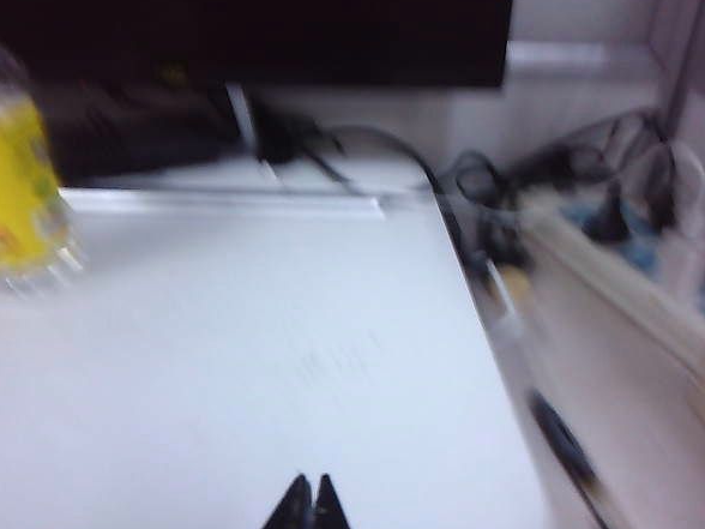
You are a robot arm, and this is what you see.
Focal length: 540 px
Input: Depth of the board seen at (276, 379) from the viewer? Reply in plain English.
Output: About 26.9 centimeters from the camera.
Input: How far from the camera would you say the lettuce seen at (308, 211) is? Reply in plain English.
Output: No lettuce in view, so I can't say.
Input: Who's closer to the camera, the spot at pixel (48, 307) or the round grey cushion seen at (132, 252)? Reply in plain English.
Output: I can't find the round grey cushion in this picture.
